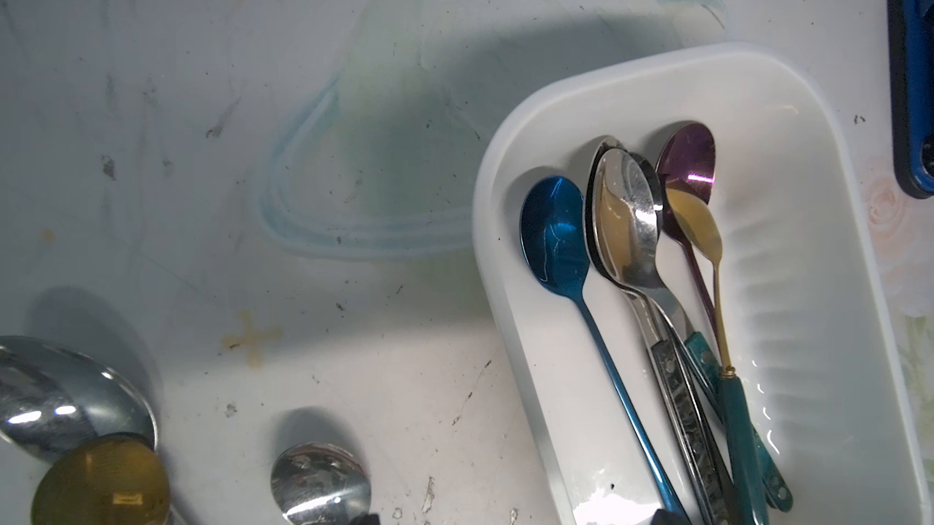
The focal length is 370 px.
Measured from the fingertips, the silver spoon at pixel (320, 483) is 0.098 metres away.
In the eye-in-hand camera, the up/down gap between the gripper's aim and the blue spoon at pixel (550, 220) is 0.044 metres up.
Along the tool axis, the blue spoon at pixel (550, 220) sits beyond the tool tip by 0.102 metres.
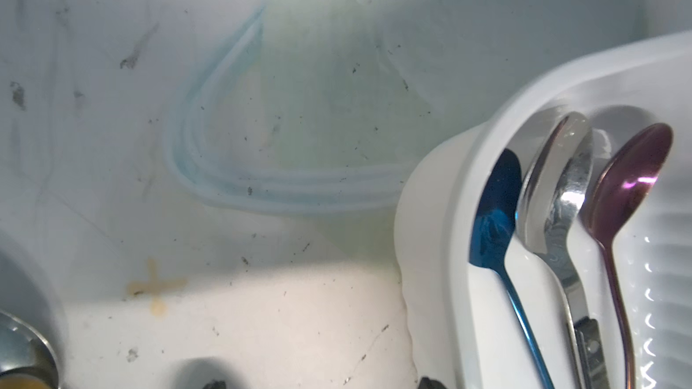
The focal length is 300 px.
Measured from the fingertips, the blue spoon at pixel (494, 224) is 0.091 metres away.
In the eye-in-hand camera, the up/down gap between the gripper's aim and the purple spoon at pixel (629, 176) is 0.043 metres up.
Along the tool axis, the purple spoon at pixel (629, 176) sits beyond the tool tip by 0.059 metres.
